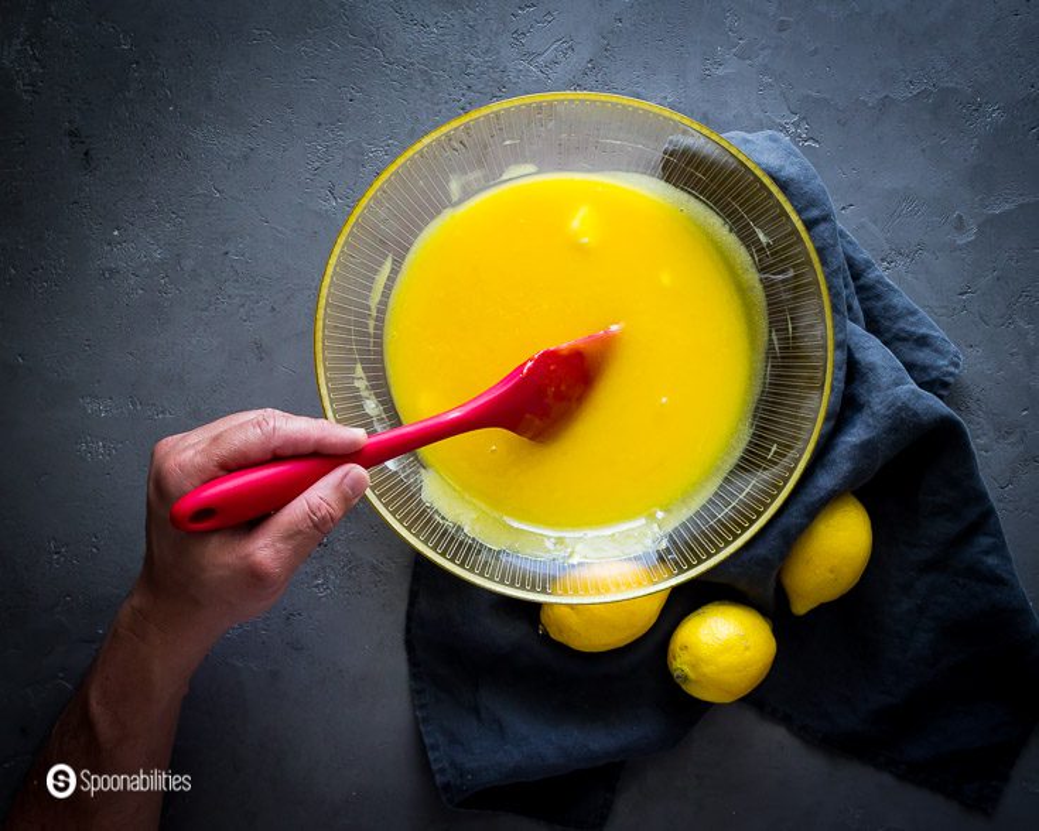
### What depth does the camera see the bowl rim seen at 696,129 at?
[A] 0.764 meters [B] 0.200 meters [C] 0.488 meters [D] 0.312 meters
[A]

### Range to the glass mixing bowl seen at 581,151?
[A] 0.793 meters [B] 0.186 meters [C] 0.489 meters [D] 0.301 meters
[A]

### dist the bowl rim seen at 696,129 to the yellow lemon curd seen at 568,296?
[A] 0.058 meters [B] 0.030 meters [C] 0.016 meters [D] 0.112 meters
[D]

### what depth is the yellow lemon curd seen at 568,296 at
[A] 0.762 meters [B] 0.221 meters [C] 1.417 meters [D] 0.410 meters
[A]

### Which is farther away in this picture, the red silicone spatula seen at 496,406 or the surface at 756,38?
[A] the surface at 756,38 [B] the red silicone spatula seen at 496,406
[A]

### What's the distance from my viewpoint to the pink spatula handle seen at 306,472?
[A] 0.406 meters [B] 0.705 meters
[B]

